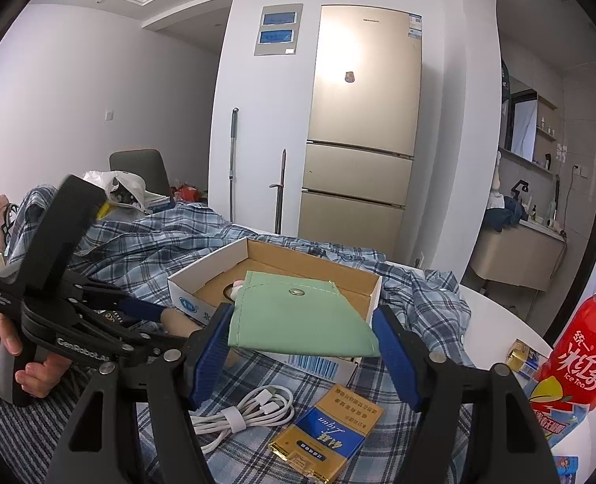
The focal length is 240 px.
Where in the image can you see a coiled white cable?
(244,411)

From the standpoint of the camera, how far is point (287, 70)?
1437mm

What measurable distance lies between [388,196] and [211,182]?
56.61 inches

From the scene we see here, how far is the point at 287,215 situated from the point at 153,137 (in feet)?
6.801

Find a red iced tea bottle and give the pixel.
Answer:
(580, 360)

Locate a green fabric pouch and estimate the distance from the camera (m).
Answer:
[299,320], 0.121 m

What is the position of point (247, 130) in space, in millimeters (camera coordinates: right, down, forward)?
(-387, -845, 1678)

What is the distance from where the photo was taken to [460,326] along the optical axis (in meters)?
0.265

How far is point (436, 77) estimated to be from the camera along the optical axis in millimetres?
1197

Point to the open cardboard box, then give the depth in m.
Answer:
[208, 273], 0.347 m

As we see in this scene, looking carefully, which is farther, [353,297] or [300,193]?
[300,193]

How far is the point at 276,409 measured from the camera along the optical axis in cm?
17.3

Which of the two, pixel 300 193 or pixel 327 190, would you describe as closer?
pixel 327 190

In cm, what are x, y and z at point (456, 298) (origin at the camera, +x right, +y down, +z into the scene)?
(24.0, 8.6, 30.4)

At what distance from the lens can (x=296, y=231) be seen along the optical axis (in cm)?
184.7

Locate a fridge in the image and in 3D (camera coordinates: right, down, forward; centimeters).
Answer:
[363,138], at (30.5, -48.7, 104.7)

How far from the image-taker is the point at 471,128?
91.8cm

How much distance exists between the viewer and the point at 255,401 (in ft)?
0.582

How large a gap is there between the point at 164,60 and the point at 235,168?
81.27 inches

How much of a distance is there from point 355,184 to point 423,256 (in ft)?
2.265

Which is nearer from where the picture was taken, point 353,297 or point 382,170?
point 353,297

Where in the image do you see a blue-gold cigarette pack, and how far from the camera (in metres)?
[327,431], 0.147 metres

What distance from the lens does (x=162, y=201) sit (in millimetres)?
624
